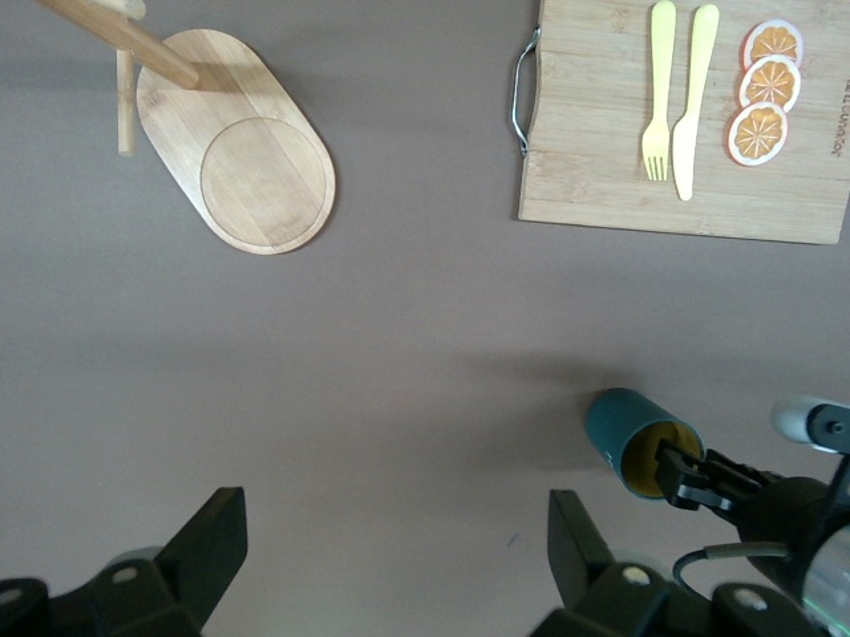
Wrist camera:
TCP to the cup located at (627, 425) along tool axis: 31.0 centimetres.
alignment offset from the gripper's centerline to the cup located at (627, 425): Right by 19.4 centimetres / down by 5.9 centimetres.
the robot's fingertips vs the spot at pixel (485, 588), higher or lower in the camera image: Higher.
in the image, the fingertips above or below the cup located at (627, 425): Below.
